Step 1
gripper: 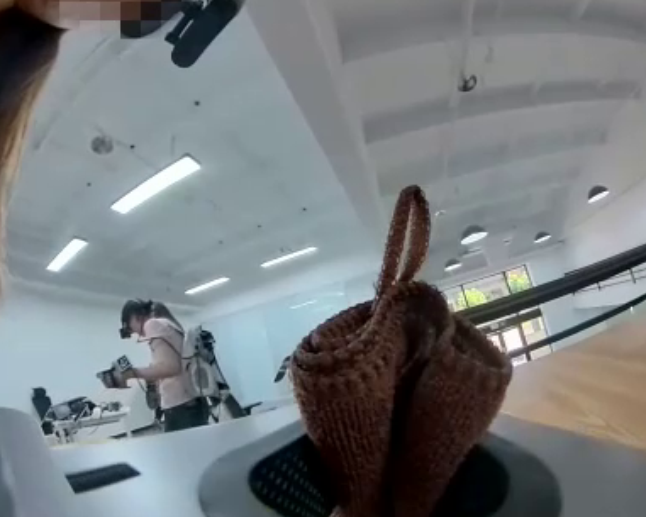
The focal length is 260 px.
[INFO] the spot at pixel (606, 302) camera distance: 4.41 m
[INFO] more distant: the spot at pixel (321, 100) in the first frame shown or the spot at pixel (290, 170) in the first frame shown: the spot at pixel (290, 170) in the first frame shown
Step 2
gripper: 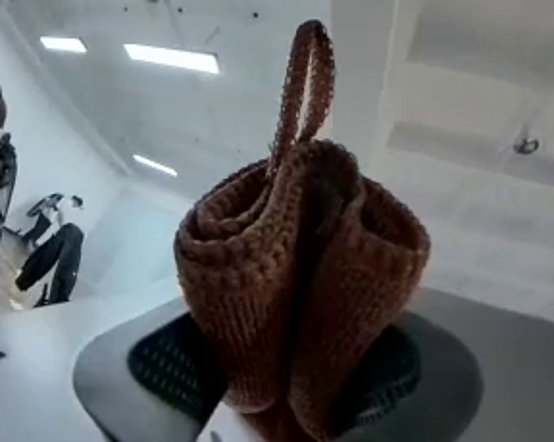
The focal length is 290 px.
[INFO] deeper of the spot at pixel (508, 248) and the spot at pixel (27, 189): the spot at pixel (27, 189)
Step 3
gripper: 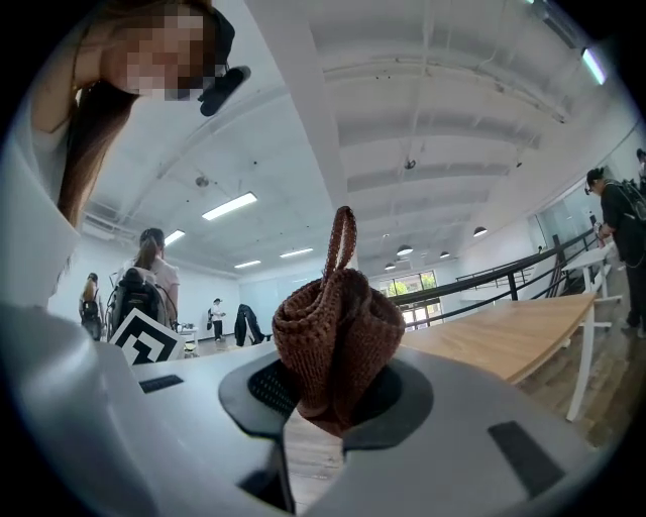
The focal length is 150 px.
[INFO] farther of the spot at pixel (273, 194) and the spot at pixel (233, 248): the spot at pixel (233, 248)
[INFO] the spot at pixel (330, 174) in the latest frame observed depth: 1.31 m
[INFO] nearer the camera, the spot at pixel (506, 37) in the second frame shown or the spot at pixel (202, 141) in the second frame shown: the spot at pixel (506, 37) in the second frame shown
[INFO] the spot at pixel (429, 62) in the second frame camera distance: 2.22 m
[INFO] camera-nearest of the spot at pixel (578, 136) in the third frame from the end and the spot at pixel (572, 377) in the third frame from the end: the spot at pixel (572, 377) in the third frame from the end
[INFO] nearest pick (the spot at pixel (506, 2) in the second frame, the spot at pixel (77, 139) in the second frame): the spot at pixel (506, 2) in the second frame
